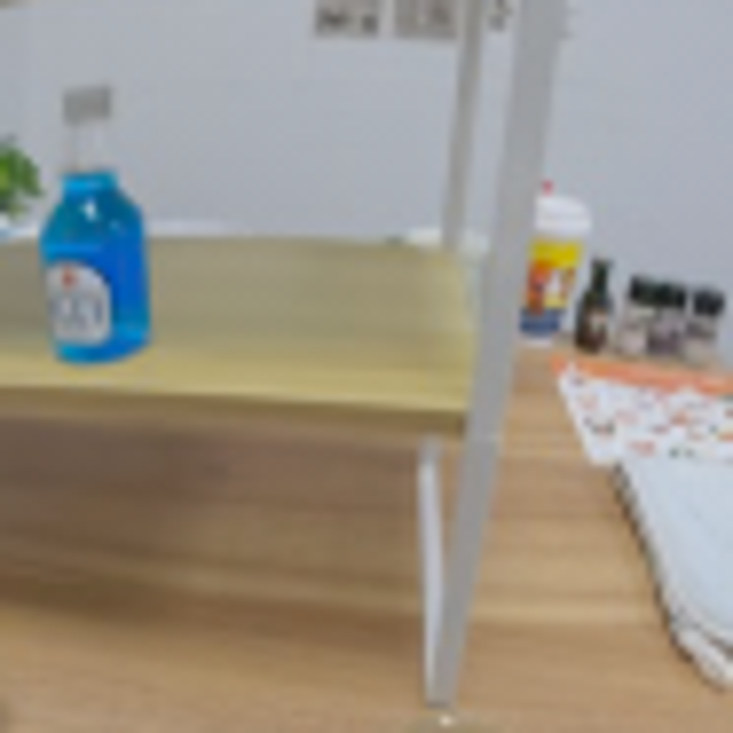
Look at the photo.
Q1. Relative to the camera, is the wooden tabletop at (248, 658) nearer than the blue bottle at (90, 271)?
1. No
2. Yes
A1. 1. No

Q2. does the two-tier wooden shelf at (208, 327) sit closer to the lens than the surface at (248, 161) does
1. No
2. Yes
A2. 2. Yes

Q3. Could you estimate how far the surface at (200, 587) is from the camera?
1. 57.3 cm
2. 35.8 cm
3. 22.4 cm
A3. 2. 35.8 cm

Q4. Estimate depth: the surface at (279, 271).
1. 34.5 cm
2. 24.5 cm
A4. 1. 34.5 cm

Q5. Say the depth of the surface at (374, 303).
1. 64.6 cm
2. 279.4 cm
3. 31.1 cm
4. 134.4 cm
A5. 3. 31.1 cm

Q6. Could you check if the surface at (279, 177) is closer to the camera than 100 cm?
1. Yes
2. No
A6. 2. No

